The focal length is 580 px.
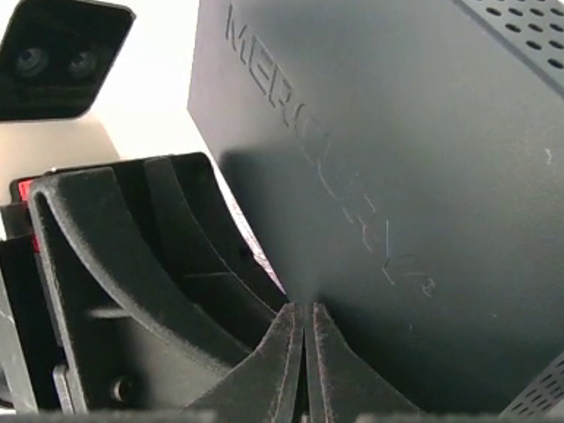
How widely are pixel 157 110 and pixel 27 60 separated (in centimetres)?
19.2

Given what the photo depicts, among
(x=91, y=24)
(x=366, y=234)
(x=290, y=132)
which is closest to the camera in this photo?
(x=366, y=234)

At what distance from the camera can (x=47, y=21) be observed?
0.159 metres

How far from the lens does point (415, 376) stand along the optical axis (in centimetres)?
11.6

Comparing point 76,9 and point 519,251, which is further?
point 76,9

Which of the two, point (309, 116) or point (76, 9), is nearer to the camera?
point (309, 116)

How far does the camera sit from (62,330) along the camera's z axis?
15.1 cm

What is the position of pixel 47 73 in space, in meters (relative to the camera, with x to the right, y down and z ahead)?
(-0.068, -0.040, 0.172)

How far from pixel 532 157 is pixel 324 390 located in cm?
4.7

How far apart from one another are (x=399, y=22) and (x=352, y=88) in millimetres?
19

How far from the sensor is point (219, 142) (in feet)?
0.631

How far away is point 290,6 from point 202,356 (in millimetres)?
87

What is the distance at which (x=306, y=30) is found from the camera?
0.132 metres

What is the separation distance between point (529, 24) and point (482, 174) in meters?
0.025

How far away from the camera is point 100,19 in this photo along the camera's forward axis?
0.170m

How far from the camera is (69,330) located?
0.150 m

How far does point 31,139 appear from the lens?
177 millimetres

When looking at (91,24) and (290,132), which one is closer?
(290,132)

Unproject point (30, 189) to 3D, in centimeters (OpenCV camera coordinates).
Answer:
(-6.4, -0.5, 15.1)

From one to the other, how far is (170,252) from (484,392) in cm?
10.7

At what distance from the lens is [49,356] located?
162mm

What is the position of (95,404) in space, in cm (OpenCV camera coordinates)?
(-5.0, 5.2, 15.3)

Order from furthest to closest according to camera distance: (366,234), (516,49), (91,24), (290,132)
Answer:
(91,24) → (290,132) → (366,234) → (516,49)
